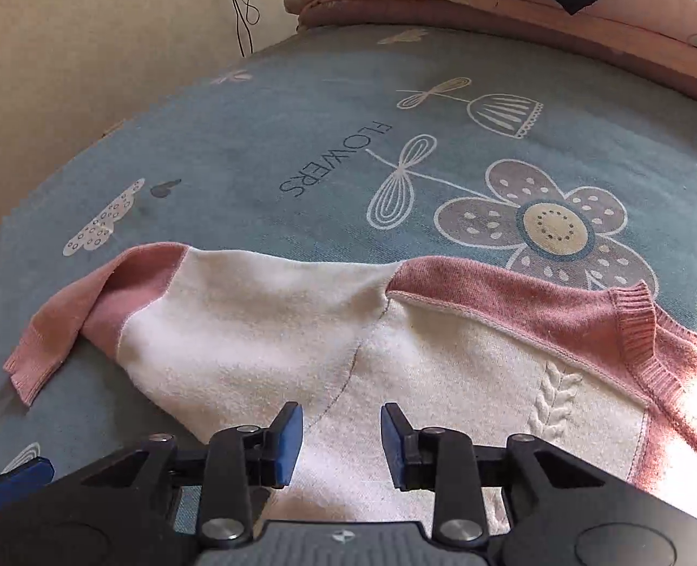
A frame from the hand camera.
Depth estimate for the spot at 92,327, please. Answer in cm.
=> 27 cm.
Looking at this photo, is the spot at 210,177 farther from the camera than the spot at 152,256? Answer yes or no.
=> Yes.
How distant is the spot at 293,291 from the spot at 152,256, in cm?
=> 14 cm.
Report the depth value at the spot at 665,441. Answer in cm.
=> 15 cm.
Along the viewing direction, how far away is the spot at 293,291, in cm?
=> 26 cm.
